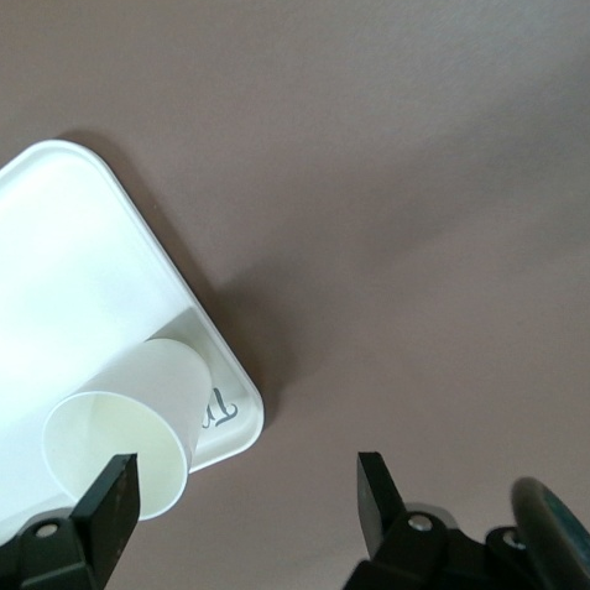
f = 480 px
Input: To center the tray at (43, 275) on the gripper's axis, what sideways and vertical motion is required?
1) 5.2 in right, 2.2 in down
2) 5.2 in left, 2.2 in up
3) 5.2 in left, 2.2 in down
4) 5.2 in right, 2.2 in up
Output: 2)
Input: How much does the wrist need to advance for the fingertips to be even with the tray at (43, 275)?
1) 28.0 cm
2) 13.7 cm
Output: 2)
